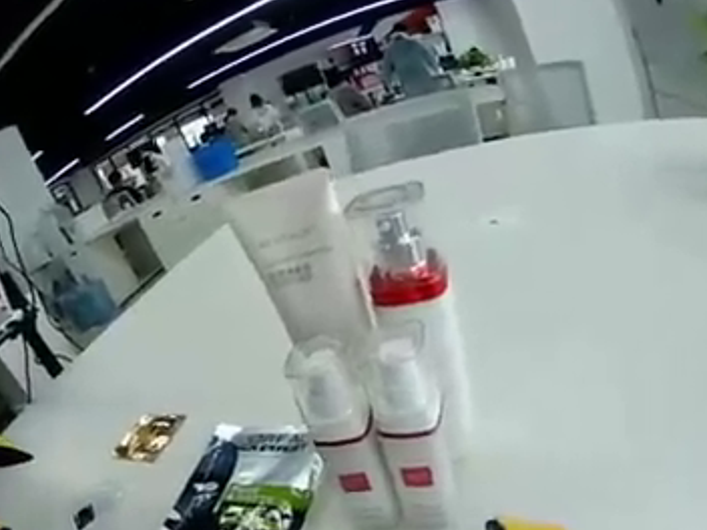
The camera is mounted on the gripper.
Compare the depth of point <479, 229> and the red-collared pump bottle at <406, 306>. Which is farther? point <479, 229>
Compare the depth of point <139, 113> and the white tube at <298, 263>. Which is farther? point <139, 113>
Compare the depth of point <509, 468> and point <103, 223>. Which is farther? point <103, 223>
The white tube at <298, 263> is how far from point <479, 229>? About 0.402 metres.
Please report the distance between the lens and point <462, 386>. It's 0.221 metres away.
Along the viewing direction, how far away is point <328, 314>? About 0.218 metres.
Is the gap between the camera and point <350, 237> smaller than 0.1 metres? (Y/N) N
